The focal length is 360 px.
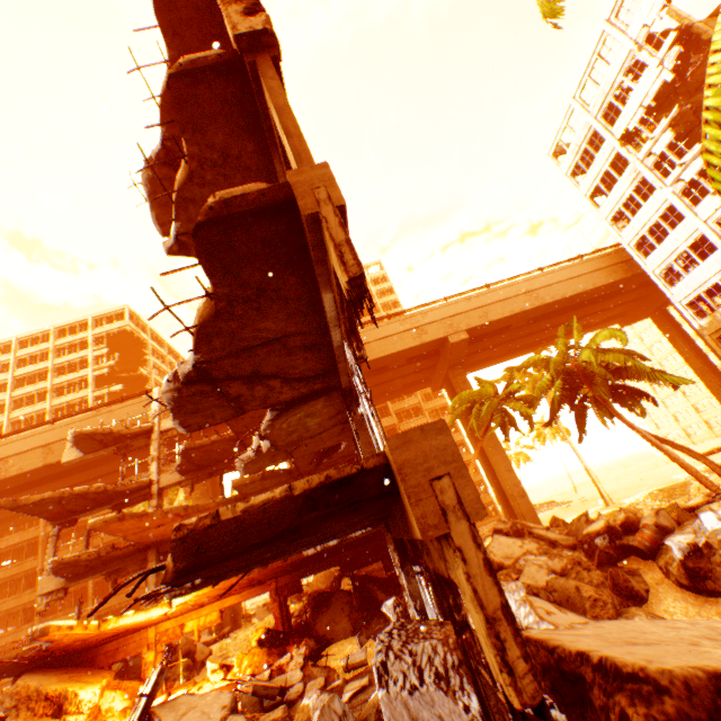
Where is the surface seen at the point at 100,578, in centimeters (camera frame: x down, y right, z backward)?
(2205, -2627, -3647)

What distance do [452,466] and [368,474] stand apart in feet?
2.21

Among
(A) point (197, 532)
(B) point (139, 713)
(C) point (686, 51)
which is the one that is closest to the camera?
(A) point (197, 532)

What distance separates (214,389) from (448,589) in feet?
16.1

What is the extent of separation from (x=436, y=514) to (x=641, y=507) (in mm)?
35191

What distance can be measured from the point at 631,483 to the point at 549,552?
3690 cm

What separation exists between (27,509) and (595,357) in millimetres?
29595

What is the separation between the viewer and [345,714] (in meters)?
5.32

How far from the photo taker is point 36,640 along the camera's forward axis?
10750 mm

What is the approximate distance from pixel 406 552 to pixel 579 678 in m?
3.66

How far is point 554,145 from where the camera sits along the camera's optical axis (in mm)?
33312

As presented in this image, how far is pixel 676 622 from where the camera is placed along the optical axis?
4.19m

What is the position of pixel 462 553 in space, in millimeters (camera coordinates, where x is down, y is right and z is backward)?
(1186, 626, -2213)

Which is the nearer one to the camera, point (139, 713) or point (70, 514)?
point (139, 713)

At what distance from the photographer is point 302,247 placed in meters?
4.30

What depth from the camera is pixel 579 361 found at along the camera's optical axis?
22.3m

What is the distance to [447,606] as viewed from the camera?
354cm

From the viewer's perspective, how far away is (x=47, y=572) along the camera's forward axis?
16219mm

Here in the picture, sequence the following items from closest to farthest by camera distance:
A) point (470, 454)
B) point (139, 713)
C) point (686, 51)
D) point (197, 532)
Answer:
point (197, 532) → point (139, 713) → point (686, 51) → point (470, 454)

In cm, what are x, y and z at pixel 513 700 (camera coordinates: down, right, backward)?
(182, 82, -193)

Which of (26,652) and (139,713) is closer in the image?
(139,713)

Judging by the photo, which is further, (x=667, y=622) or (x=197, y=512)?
(x=197, y=512)

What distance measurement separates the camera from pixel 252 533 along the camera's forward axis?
2627mm
